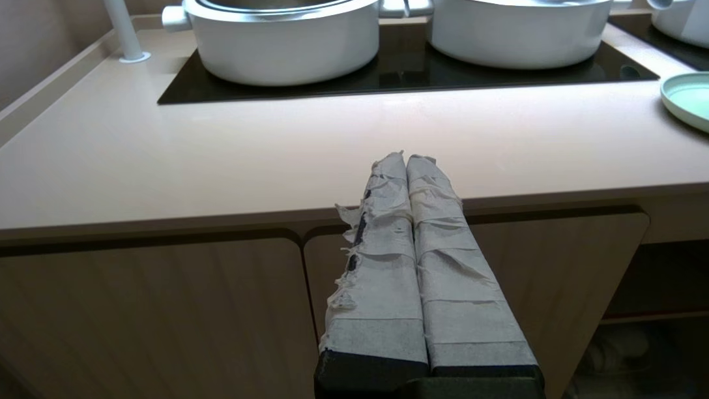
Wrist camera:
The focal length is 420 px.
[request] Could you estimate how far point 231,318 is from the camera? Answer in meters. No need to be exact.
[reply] 0.54
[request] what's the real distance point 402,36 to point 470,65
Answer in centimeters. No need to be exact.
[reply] 19
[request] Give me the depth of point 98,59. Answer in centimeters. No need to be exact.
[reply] 83
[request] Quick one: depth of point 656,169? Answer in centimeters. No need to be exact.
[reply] 48
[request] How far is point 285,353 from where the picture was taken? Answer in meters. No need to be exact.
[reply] 0.59
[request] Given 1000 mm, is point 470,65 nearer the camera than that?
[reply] Yes
